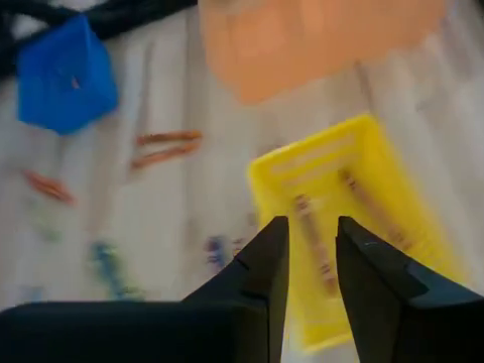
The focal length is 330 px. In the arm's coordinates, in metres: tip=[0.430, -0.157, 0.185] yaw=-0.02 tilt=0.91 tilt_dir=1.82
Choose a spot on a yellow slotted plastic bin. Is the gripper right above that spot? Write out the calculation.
Yellow slotted plastic bin: pixel (294, 171)
Spot straight below the gripper: (373, 308)
Offset right in the image ≈ -0.051 m
Offset up in the image ≈ 0.111 m
Image right, in the arm's axes = (cos(yaw), sin(yaw)) = (cos(-0.02), sin(-0.02)) = (1.000, -0.020)
Image up, in the arm's axes = (-sin(yaw), cos(yaw)) = (0.020, 1.000)
Move = offset right × image right + offset up × image up = -0.051 × (1.000, -0.020) + 0.111 × (0.020, 1.000) = (-0.049, 0.112) m
Target = tip + move = (0.430, -0.157) + (-0.049, 0.112) = (0.381, -0.045) m
Distance to move = √((-0.049)² + 0.112²) = 0.122 m
Lined up (within 0.02 m)? 0.122 ≥ 0.02, so no
